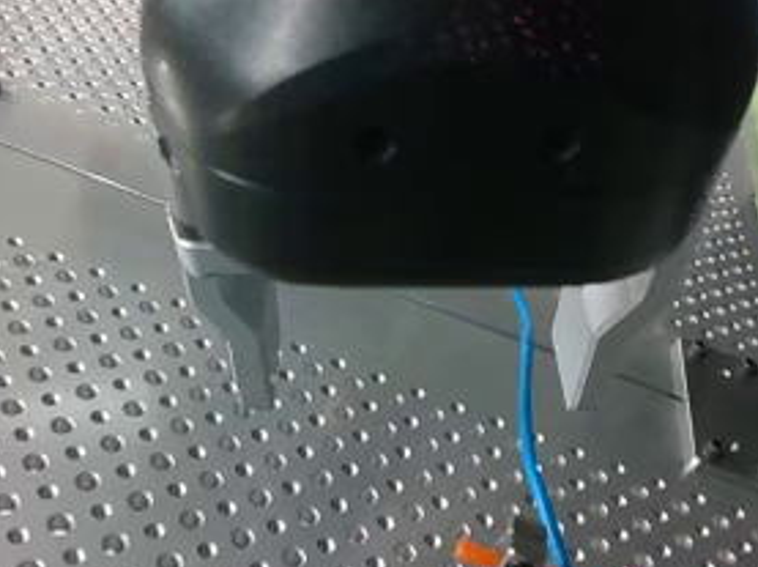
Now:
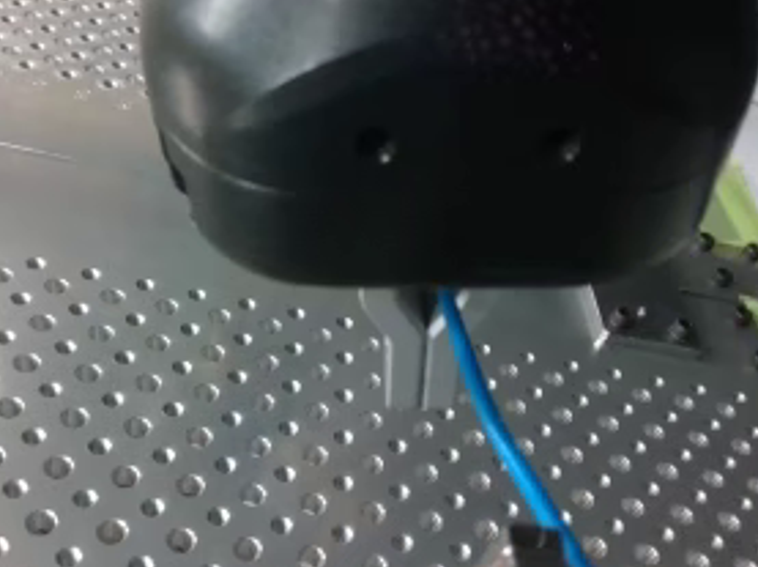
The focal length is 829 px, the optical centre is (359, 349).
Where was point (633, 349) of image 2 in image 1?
[720, 479]
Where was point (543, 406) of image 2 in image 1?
[624, 514]
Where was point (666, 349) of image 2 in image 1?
[752, 485]
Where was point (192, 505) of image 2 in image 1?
[308, 533]
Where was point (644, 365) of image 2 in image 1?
[728, 496]
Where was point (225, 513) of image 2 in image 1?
[333, 545]
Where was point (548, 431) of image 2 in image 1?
[625, 536]
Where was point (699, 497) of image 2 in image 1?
out of view
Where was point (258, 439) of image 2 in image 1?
[369, 491]
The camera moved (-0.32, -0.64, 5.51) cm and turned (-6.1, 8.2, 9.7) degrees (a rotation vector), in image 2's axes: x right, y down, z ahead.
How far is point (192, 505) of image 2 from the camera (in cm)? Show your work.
In image 1: (308, 533)
Lens distortion: small
Corrected for the turn = (308, 533) rotated by (6.1, -8.2, -9.7) degrees = (214, 461)
Shift in y = 461 − 505 = -44 px
Pixels from centre = 461 − 349 = 112 px
Depth = (focal length × move down − pixels from centre × move ahead) / shift = (829 × (-0.64) − 112 × 5.51) / (-44) = (-530.56 − 617.12) / (-44) = -1147.68 / (-44) = 26.1 cm
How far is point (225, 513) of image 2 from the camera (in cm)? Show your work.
In image 1: (333, 545)
Lens distortion: small
Corrected for the turn = (333, 545) rotated by (6.1, -8.2, -9.7) degrees = (241, 467)
Shift in y = 467 − 513 = -46 px
Pixels from centre = 467 − 349 = 118 px
Depth = (focal length × move down − pixels from centre × move ahead) / shift = (829 × (-0.64) − 118 × 5.51) / (-46) = (-530.56 − 650.18) / (-46) = -1180.74 / (-46) = 25.7 cm
